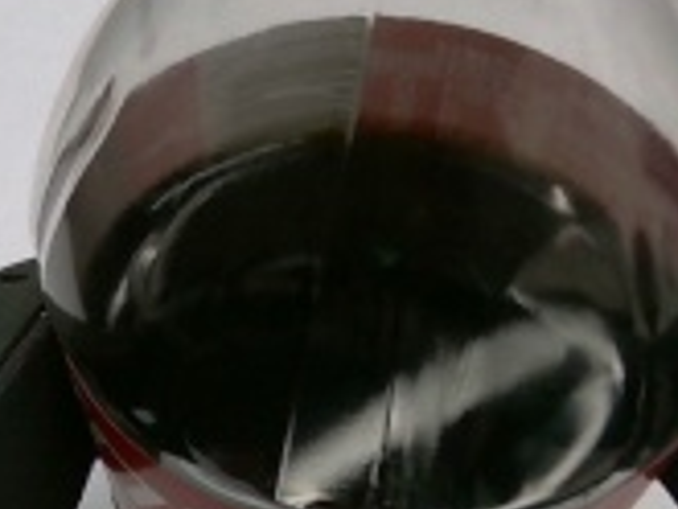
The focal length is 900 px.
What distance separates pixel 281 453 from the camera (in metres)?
0.07

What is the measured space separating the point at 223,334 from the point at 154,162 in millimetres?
16

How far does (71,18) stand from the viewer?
0.29 metres

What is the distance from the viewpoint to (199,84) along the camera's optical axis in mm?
75

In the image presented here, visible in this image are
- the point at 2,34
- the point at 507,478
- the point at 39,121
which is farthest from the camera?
the point at 2,34

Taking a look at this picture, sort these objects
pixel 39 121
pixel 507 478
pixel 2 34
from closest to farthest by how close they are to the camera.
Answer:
pixel 507 478 → pixel 39 121 → pixel 2 34

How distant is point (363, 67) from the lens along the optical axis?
0.07 m

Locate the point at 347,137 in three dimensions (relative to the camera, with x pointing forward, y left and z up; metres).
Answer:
(0.072, -0.001, 0.009)

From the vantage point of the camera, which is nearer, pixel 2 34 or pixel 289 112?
pixel 289 112

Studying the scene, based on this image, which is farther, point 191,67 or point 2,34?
point 2,34

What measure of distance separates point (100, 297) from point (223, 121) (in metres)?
0.02

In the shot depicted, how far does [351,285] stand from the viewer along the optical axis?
7.1 cm

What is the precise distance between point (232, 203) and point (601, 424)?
0.04 m

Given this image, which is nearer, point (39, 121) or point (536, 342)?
point (536, 342)

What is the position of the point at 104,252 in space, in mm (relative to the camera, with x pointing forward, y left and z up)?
(78, 21, 0)

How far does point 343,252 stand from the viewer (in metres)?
0.07

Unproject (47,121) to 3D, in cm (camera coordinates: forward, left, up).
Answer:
(25.4, 8.4, 3.8)

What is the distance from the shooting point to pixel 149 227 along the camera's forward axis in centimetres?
7.6

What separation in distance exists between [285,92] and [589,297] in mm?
30

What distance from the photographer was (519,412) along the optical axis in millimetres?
72

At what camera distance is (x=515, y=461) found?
0.07m

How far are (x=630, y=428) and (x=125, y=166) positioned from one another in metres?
0.05
